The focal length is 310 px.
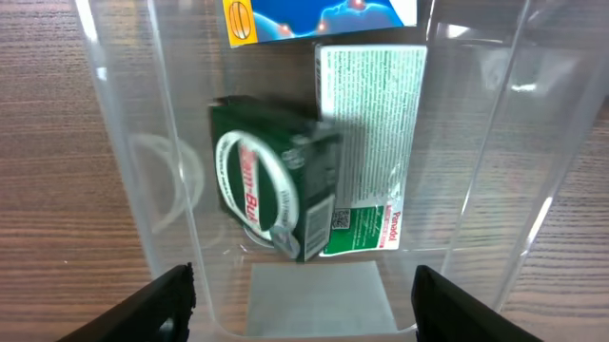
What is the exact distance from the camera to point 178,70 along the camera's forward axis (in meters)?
0.172

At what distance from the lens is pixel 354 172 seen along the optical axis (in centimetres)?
17.1

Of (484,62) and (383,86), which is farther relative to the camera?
(484,62)

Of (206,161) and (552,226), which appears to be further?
(552,226)

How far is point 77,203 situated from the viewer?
208 mm

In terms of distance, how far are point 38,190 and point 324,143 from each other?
0.196 metres

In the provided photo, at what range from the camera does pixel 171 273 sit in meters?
0.084

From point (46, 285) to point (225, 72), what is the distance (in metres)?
0.226

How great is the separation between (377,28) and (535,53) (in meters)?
0.109

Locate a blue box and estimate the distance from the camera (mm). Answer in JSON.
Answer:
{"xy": [324, 14], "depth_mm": 129}

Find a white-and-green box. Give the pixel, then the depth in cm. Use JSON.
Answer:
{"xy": [375, 123], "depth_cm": 16.0}

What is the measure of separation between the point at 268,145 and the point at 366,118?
0.055m

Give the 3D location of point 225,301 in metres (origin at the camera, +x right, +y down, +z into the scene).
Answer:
(-0.067, 0.108, 0.256)

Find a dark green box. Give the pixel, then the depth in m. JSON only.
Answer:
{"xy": [268, 190], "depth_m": 0.146}

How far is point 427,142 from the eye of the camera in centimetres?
19.6

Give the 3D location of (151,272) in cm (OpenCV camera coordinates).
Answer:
(-12.0, 7.8, 23.8)

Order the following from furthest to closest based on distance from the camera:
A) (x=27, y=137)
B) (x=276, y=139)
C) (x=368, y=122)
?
(x=27, y=137) → (x=368, y=122) → (x=276, y=139)

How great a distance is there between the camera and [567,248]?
0.242 meters

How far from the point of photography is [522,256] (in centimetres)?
24.5

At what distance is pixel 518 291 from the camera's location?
26.2 centimetres
